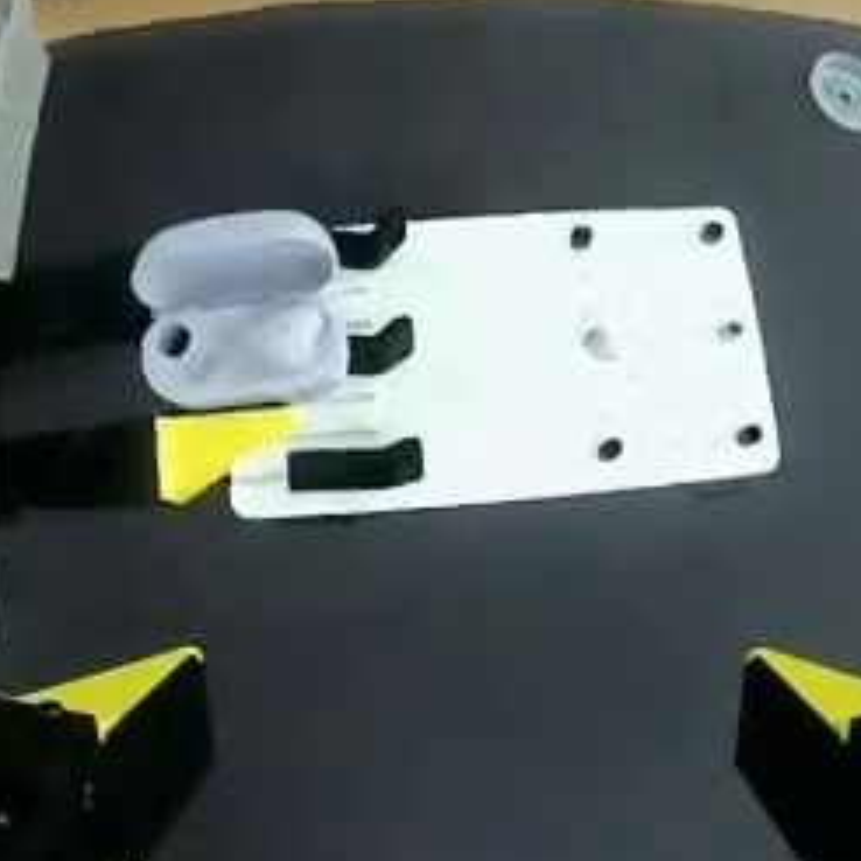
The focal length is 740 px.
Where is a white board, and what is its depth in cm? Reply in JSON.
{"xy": [600, 369], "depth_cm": 39.6}
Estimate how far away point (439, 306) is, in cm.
39.7
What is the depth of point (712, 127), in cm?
44.4
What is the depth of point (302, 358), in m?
0.166
